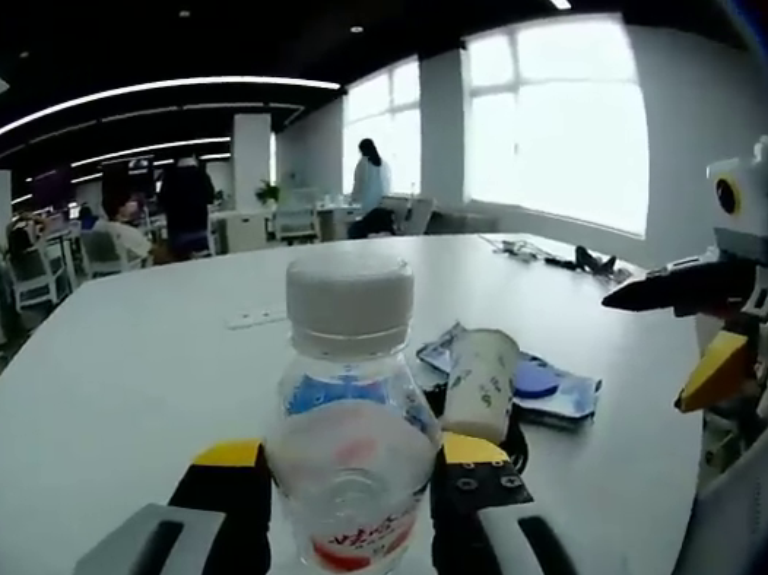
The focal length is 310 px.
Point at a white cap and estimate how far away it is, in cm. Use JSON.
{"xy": [349, 294], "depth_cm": 7.0}
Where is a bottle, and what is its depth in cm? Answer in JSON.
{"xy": [354, 437], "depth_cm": 7.8}
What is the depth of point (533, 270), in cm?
79.7
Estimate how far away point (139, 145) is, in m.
4.391
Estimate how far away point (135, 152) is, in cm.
446.2
